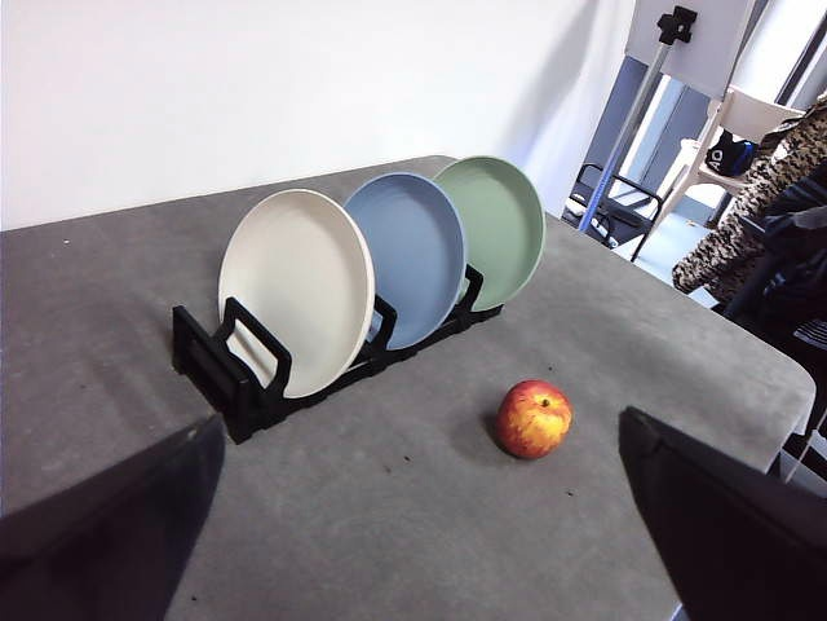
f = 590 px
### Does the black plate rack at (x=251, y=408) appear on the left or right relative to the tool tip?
left

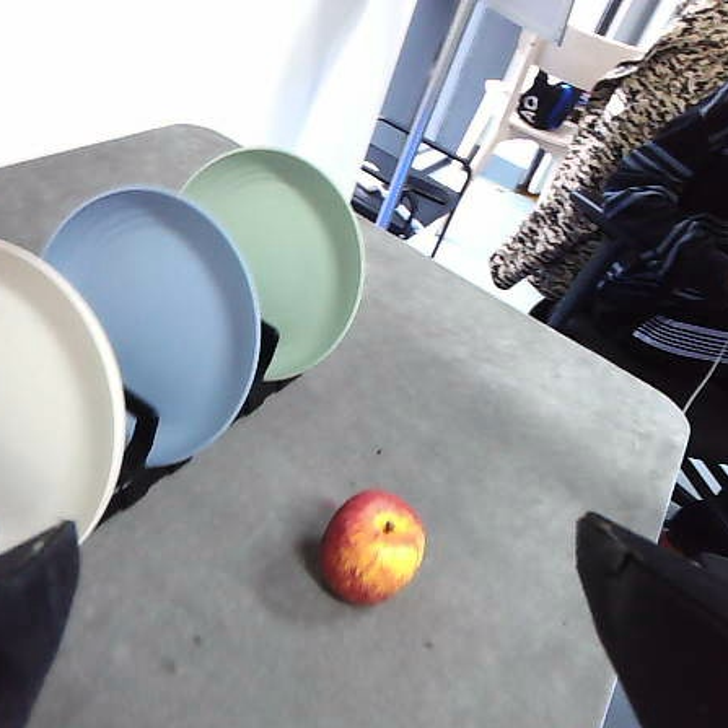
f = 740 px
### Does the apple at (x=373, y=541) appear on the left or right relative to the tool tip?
right

